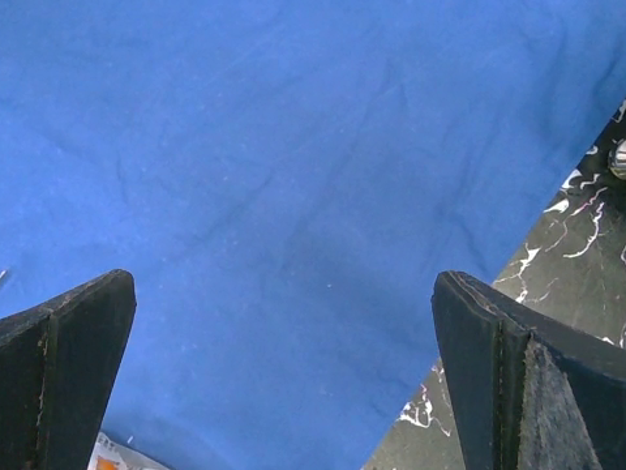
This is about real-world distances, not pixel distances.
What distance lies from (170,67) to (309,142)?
0.333ft

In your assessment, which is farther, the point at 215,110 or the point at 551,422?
the point at 215,110

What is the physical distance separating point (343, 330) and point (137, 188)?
0.153 meters

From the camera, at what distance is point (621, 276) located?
303 millimetres

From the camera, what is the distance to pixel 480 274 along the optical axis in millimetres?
300

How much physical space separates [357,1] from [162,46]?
0.414 feet

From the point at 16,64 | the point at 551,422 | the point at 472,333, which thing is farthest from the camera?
the point at 16,64

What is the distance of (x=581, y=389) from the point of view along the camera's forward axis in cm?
7.3

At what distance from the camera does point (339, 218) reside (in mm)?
306

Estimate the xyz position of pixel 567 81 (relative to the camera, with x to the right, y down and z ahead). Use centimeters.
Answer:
(15.3, -9.2, 30.3)

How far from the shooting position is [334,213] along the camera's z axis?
30.7 centimetres

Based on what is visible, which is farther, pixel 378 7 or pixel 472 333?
pixel 378 7

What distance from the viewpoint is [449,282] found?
135 millimetres

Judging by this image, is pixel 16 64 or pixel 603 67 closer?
pixel 603 67

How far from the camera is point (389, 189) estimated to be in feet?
1.003

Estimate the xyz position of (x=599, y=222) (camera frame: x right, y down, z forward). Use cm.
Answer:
(17.1, -0.7, 30.5)

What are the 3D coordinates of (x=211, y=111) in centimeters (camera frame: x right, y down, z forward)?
(-6.3, -7.6, 31.5)

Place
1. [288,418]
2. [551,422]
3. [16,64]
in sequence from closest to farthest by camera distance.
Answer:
[551,422] → [288,418] → [16,64]

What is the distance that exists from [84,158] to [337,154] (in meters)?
0.159

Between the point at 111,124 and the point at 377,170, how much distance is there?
0.169 meters

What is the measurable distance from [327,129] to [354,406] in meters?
0.164

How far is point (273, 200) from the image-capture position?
0.309 metres

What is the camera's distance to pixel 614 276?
303 millimetres
